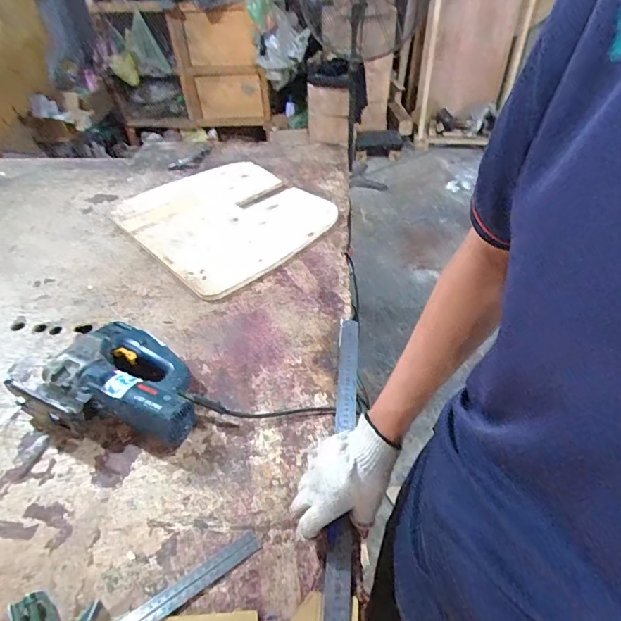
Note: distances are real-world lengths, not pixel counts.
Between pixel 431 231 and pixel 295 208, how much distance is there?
121.6 centimetres

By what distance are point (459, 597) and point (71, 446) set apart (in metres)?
0.548

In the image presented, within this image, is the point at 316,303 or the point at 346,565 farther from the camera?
the point at 316,303

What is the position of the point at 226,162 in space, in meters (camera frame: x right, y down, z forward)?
(-0.235, -0.412, 1.224)

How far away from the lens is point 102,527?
547mm

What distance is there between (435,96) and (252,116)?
3.428 feet

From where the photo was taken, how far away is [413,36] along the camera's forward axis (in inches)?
94.44

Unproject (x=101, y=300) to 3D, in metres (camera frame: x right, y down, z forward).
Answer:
(-0.408, -0.020, 0.854)

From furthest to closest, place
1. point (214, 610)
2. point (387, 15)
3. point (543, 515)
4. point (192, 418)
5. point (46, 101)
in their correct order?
point (46, 101)
point (387, 15)
point (192, 418)
point (214, 610)
point (543, 515)

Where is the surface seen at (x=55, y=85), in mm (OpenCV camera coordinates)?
(-1371, -1212, 2361)

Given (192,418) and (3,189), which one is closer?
(192,418)

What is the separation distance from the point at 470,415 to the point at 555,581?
0.386 feet

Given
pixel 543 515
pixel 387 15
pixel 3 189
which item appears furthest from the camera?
pixel 387 15

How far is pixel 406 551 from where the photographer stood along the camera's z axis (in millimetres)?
428

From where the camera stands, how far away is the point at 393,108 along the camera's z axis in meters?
2.615

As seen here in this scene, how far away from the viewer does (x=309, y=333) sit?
77.3 centimetres

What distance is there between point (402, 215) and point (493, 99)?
89.7cm

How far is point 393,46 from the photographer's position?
2.151 metres

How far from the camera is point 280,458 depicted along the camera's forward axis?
60.8cm

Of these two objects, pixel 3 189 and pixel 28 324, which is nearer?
pixel 28 324

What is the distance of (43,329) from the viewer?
799 mm

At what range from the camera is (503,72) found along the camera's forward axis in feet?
7.854

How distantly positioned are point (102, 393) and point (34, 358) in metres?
0.226
